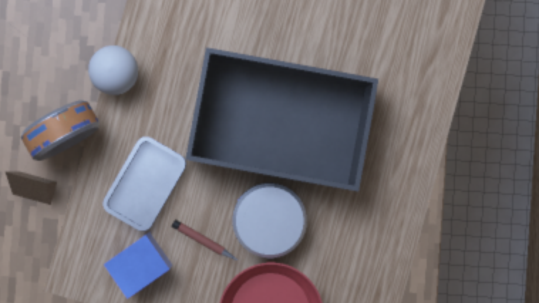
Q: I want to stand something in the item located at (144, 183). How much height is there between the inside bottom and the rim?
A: 0.3 inches
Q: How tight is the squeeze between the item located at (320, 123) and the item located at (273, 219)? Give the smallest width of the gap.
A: 0.3 inches
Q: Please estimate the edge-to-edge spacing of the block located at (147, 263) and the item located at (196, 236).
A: 1.0 inches
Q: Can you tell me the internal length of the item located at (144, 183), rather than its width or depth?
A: 3.5 inches
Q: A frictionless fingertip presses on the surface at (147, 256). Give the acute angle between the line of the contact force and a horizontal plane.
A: 89 degrees
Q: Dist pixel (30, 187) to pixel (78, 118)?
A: 4.1 inches
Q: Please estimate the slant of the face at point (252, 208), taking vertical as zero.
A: 90 degrees
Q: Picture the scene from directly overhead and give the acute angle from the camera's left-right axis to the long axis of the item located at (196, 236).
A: 30 degrees
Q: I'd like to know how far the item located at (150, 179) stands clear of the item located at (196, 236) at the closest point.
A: 0.8 inches
